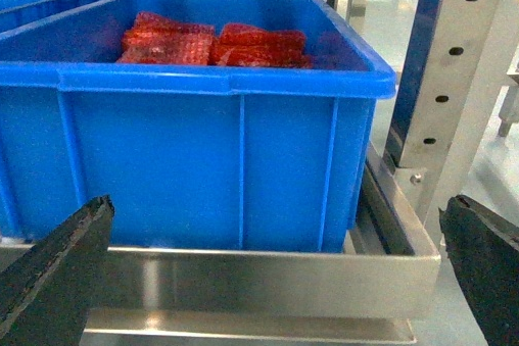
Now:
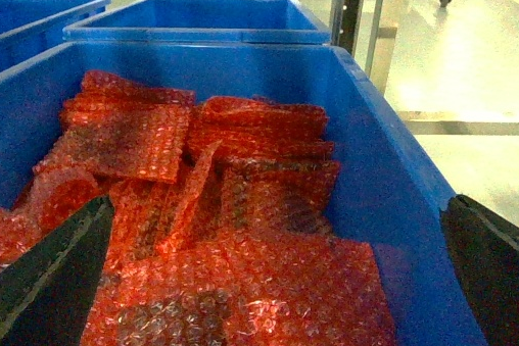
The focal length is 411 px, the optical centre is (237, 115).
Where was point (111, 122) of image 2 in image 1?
[159, 42]
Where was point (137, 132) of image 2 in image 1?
[177, 46]
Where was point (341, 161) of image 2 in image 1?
[313, 62]
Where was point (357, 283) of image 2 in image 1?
hidden
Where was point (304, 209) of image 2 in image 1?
hidden
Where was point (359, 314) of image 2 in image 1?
hidden
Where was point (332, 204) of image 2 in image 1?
hidden
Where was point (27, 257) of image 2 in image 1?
on the gripper
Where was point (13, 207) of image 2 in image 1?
hidden
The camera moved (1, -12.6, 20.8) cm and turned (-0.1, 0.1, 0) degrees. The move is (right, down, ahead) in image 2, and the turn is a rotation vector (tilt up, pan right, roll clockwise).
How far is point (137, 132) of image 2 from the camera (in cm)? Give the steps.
In image 1: (177, 46)
Lens distortion: small
With the camera's turn undone = (177, 46) rotated by (0.1, -0.1, 0) degrees = (176, 45)
Shift in y = 45 − 132 = -87 px
Pixels from centre = 45 − 115 = -70 px
Depth = (focal length × move down − pixels from centre × move ahead) ÷ shift = (411 × (-12.6) − (-70) × 20.8) ÷ (-87) = (-5178.6 − (-1456)) ÷ (-87) = -3722.6 ÷ (-87) = 42.8 cm
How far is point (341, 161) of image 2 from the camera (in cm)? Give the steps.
In image 1: (313, 62)
Lens distortion: small
With the camera's turn undone = (313, 62) rotated by (0.1, -0.1, 0) degrees = (312, 61)
Shift in y = 61 − 161 = -100 px
Pixels from centre = 61 − 115 = -54 px
Depth = (focal length × move down − pixels from centre × move ahead) ÷ shift = (411 × (-12.6) − (-54) × 20.8) ÷ (-100) = (-5178.6 − (-1123.2)) ÷ (-100) = -4055.4 ÷ (-100) = 40.6 cm
